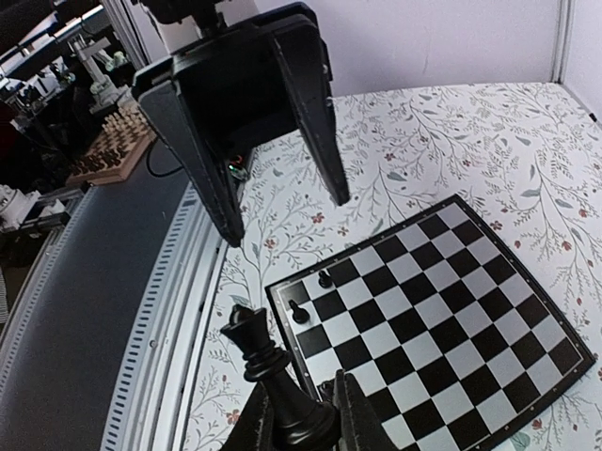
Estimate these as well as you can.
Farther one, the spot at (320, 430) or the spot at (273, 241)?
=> The spot at (273, 241) is deeper.
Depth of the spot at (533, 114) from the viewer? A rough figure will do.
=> Depth: 49 cm.
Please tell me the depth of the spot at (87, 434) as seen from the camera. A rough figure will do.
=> Roughly 31 cm.
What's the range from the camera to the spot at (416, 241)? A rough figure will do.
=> Roughly 37 cm from the viewpoint.
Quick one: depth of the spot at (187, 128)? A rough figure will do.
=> About 12 cm.
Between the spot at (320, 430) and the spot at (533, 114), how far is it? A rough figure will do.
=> They're about 67 cm apart.
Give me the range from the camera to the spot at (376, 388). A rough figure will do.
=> Close to 28 cm.
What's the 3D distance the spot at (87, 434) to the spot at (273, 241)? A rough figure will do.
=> The distance is about 40 cm.
